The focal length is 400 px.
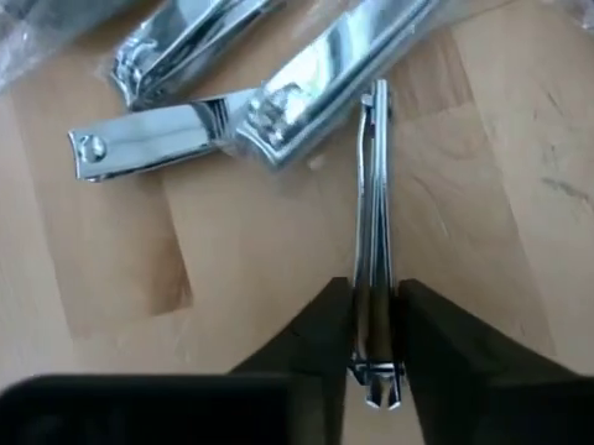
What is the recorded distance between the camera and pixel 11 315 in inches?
4.07

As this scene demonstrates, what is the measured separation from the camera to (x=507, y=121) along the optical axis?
0.248 feet

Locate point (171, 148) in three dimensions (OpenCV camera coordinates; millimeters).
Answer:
(-27, -16, 90)

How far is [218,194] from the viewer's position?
9.1 cm

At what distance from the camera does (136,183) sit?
0.313 feet

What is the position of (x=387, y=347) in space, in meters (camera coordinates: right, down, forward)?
(0.020, 0.028, 0.087)

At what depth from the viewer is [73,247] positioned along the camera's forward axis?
0.098 m

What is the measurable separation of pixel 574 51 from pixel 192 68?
79mm

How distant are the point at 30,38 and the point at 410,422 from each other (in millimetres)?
123

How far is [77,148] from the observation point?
0.093 m

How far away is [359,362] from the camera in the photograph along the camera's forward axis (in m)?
0.088

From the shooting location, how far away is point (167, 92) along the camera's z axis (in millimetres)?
93

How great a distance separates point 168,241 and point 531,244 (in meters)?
0.078

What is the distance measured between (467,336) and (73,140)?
0.091 meters
